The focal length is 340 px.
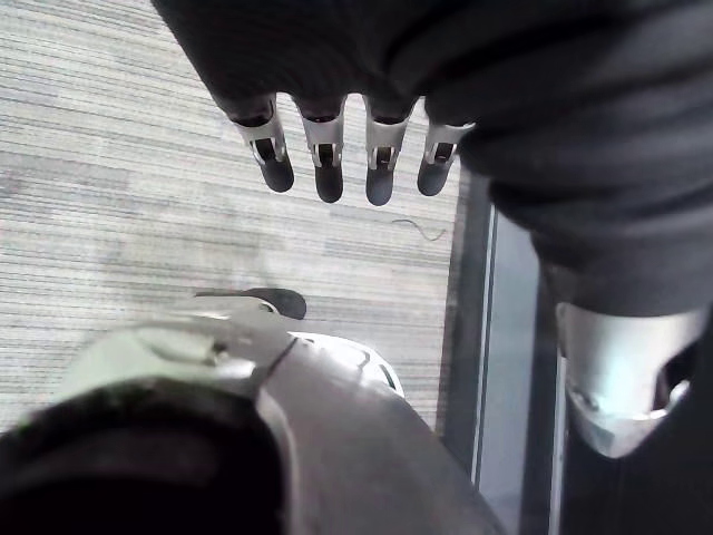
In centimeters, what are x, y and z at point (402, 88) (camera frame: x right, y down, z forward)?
(0.7, -3.9, 7.0)

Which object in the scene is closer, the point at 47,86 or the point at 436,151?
the point at 436,151

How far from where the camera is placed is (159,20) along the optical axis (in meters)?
0.510

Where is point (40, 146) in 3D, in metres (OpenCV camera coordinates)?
(-0.461, -0.183, 0.474)

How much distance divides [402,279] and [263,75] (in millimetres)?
570

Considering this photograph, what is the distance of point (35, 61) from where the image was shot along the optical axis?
46.8cm

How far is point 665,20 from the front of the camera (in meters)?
0.040

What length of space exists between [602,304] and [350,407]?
0.303 ft

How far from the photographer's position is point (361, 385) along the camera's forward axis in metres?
0.151

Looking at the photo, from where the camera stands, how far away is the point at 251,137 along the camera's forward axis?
0.436ft

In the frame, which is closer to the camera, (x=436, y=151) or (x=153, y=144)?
(x=436, y=151)

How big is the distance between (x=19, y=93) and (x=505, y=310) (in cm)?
79.4

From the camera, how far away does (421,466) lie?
11.1cm

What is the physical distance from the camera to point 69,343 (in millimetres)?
493

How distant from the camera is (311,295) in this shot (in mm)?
592

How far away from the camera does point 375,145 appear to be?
0.480 feet

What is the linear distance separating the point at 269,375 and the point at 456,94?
13.4 cm

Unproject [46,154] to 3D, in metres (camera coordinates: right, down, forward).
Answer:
(-0.454, -0.173, 0.477)

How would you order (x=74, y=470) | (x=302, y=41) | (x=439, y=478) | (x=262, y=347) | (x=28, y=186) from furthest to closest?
1. (x=28, y=186)
2. (x=262, y=347)
3. (x=74, y=470)
4. (x=439, y=478)
5. (x=302, y=41)

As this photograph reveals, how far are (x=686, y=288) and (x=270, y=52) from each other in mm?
95

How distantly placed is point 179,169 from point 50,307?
269mm

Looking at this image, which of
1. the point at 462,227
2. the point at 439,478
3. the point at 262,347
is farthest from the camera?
the point at 462,227

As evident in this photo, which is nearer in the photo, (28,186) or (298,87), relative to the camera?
(298,87)
